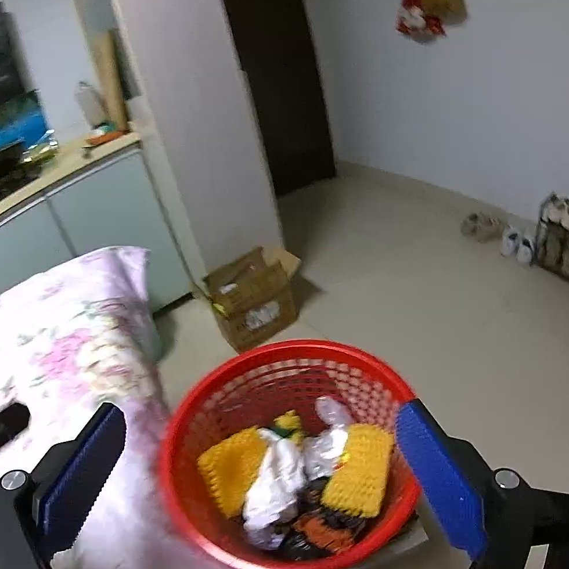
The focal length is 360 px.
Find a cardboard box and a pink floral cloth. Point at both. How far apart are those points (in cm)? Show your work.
Cardboard box: pixel (249, 296), depth ≈ 117.8 cm
Pink floral cloth: pixel (62, 344), depth ≈ 38.0 cm
Difference in the image plane ≈ 21.8 cm
Depth difference = 117.8 − 38.0 = 79.8 cm
Distance = √(difference in the image plane² + depth difference²) = √(21.8² + 79.8²) = 82.7 cm
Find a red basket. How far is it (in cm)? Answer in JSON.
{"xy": [269, 380], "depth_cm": 34.2}
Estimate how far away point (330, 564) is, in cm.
17.6
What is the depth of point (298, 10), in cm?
164.7
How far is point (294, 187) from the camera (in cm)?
231.0
